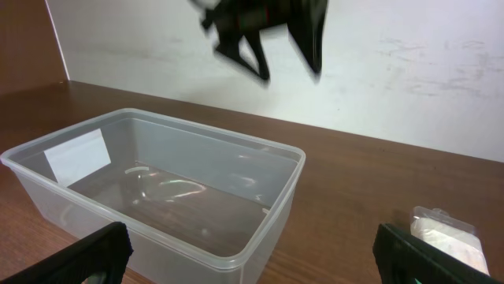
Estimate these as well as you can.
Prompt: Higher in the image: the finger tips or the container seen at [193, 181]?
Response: the container seen at [193, 181]

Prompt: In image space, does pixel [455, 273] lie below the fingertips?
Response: yes

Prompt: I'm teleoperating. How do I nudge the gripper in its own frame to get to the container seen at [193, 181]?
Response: left: 9.4 cm / down: 16.2 cm / forward: 28.2 cm

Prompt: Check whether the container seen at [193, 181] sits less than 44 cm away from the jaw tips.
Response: yes

